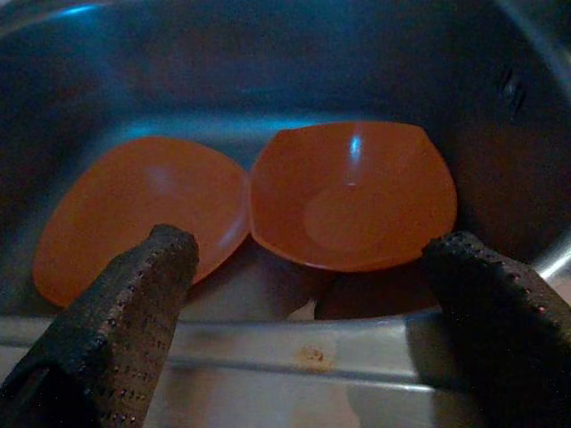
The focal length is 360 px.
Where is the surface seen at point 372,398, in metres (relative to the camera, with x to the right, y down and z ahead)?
(0.020, 0.044, 0.084)

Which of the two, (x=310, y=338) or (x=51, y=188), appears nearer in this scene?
(x=310, y=338)

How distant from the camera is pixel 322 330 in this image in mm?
95

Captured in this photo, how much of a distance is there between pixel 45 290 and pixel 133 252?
1.027ft

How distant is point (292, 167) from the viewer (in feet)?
1.216

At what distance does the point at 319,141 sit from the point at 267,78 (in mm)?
101

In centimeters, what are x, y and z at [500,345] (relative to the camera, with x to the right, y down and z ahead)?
(4.1, 2.6, 6.9)

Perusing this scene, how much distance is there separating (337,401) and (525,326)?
4.3 centimetres

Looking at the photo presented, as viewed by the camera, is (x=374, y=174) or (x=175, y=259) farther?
(x=374, y=174)

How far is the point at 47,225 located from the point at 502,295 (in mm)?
424

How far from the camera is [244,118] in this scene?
442 millimetres

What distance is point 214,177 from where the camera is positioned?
0.391 metres

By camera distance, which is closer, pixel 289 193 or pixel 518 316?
pixel 518 316

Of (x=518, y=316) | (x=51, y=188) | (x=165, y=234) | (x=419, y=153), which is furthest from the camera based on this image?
(x=51, y=188)

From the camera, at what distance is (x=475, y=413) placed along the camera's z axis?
74 millimetres

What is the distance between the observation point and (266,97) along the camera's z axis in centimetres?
42.4

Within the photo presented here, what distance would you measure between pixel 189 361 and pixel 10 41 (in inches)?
16.45

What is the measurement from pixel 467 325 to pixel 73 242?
14.85 inches

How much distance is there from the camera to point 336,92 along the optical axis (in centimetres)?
40.2

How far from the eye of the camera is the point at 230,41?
387mm

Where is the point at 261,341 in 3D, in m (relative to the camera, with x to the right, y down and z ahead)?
(-0.007, 0.035, 0.095)

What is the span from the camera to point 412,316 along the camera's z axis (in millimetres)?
98

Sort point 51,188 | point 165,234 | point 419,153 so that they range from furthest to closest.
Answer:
point 51,188 > point 419,153 > point 165,234
